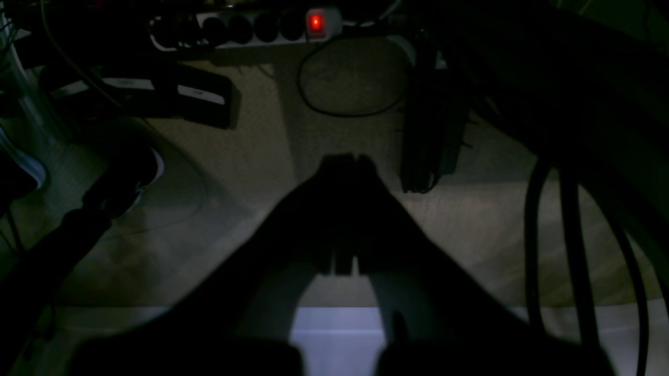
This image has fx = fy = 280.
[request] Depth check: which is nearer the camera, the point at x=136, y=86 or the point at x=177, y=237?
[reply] The point at x=136, y=86.
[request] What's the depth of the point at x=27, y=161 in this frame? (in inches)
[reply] ~29.7 inches.
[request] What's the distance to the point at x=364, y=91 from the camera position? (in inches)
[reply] ~24.9 inches.
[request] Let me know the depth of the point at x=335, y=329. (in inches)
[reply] ~41.6 inches.
